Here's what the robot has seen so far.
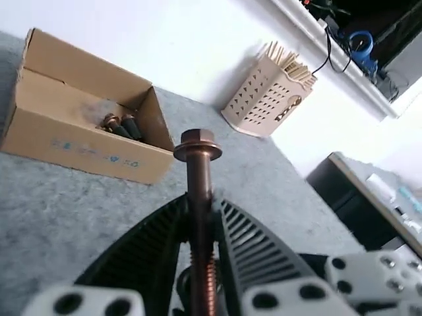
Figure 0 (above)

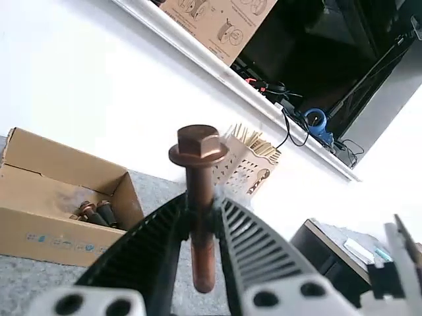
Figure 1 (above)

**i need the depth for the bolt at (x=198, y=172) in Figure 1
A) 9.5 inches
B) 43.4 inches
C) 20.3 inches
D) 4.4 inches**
D)

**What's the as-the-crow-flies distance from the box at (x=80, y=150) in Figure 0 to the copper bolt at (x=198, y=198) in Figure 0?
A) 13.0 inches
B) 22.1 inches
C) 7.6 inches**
C)

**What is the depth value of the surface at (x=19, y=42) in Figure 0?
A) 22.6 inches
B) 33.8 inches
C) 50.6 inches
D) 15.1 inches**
D)

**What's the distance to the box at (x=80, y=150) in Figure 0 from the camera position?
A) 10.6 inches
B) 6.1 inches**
A)

